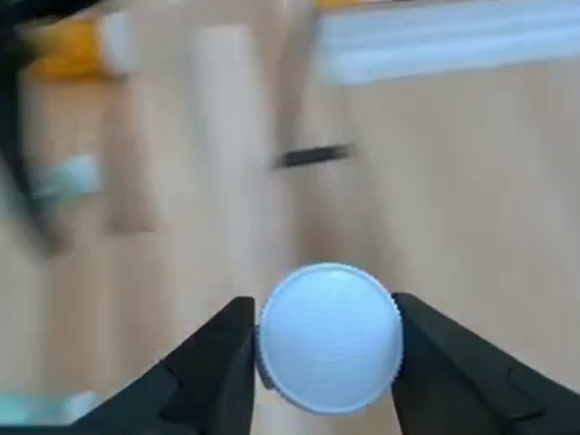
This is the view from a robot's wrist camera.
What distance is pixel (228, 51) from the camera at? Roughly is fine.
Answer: 17 inches.
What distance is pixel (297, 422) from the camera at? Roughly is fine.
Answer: 13 inches.
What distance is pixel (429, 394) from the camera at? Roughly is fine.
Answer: 3 inches.
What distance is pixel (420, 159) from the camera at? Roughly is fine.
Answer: 10 inches.
